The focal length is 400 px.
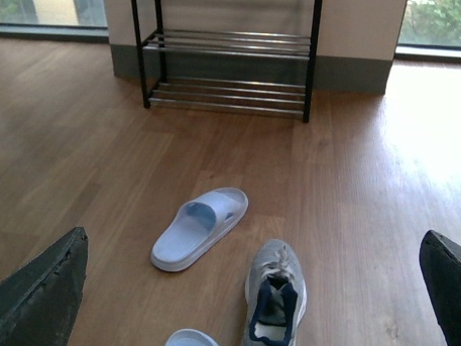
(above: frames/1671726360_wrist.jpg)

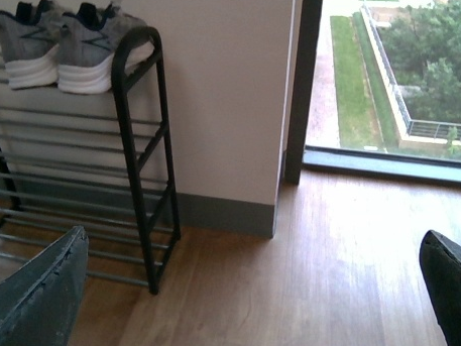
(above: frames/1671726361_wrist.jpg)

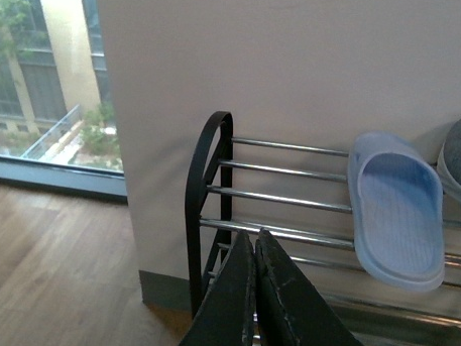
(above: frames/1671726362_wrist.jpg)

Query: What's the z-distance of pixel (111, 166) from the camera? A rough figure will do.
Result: 126 cm
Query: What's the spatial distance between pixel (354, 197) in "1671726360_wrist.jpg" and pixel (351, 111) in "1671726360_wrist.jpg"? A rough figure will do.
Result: 43 cm
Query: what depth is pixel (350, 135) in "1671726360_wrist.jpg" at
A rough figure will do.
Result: 113 cm
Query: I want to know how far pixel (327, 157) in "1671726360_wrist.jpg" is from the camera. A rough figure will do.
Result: 104 cm
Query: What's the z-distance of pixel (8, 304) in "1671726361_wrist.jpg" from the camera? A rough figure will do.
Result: 7 cm
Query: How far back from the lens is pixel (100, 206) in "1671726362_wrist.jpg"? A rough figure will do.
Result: 120 cm
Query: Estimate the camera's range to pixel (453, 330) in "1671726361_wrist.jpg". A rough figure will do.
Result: 9 cm
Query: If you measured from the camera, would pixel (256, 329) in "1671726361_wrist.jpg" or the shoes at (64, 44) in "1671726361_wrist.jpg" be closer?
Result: the shoes at (64, 44) in "1671726361_wrist.jpg"
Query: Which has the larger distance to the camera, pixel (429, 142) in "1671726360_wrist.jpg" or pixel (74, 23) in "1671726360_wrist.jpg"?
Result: pixel (74, 23) in "1671726360_wrist.jpg"
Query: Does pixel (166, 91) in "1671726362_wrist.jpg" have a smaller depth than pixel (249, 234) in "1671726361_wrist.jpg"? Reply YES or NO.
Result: YES
